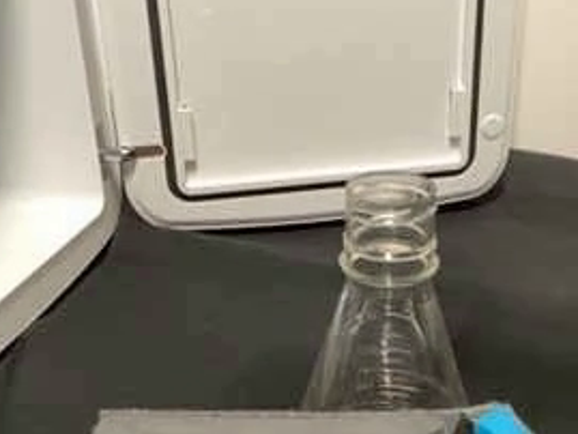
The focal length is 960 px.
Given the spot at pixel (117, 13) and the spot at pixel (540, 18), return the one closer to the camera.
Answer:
the spot at pixel (117, 13)
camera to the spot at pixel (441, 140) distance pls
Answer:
674 millimeters
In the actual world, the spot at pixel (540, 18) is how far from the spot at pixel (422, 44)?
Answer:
151 millimeters
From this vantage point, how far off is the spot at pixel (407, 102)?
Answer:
659 millimeters
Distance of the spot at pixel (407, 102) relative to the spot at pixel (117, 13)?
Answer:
193 millimeters
